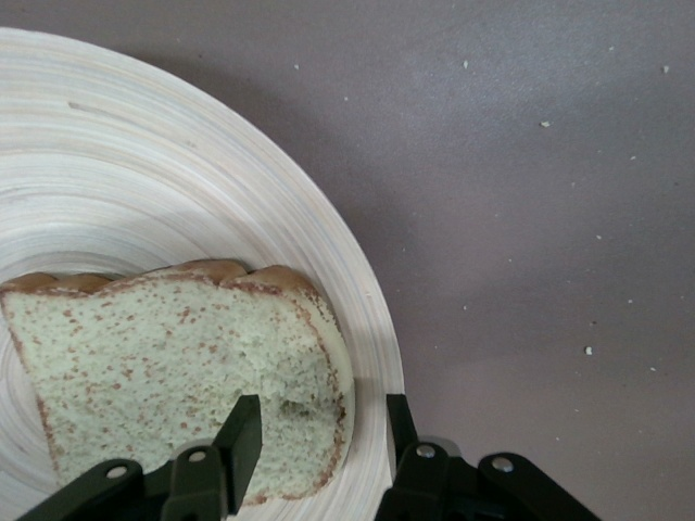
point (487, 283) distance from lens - 20.5 cm
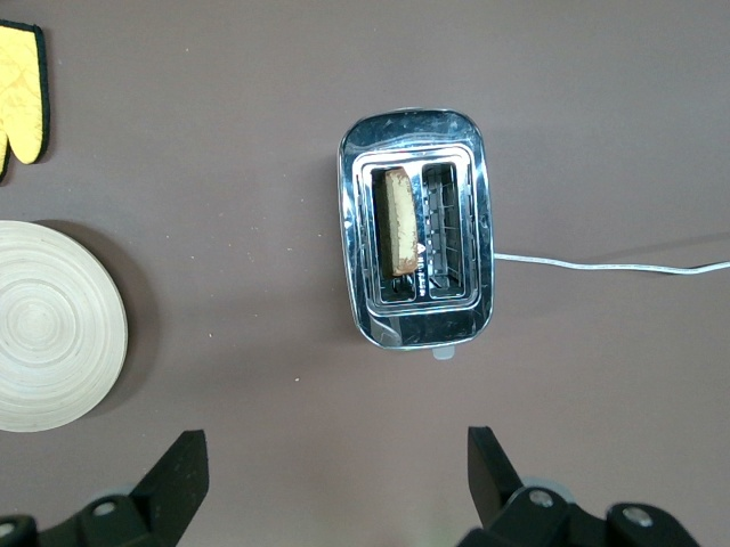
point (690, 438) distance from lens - 67.0 cm
